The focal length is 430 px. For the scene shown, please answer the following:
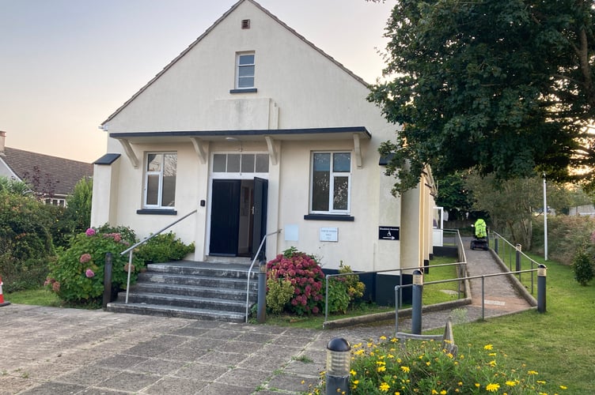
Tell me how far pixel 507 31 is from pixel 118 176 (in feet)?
34.5

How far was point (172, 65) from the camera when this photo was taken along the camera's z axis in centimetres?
1234

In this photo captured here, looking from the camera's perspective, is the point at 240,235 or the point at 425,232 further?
the point at 425,232

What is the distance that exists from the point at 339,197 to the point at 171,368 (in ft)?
20.7

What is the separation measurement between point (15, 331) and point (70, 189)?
24.9m

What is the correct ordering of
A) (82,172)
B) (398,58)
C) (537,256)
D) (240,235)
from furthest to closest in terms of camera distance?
(82,172) > (537,256) > (240,235) > (398,58)

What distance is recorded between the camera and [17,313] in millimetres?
9250

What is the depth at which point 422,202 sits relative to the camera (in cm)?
1327

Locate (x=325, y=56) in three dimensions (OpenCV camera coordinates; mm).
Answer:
(717, -3606, 11055)

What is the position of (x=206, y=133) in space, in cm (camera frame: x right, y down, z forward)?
(-232, -163, 1107)

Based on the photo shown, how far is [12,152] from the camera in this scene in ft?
94.5

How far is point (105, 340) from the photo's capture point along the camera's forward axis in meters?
7.17

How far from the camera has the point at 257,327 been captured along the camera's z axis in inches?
322

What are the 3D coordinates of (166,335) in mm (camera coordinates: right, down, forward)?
(-2287, 2412, 7562)

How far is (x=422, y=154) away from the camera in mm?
7145

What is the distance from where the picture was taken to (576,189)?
30781 millimetres

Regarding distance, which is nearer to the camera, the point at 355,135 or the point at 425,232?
the point at 355,135

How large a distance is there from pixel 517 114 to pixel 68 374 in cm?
684

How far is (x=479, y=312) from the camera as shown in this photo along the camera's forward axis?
964 centimetres

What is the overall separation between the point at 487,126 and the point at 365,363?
402 cm

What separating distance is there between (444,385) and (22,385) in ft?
15.9

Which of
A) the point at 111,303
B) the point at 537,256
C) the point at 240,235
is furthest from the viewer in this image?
the point at 537,256

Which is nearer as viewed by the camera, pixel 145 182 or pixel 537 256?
pixel 145 182
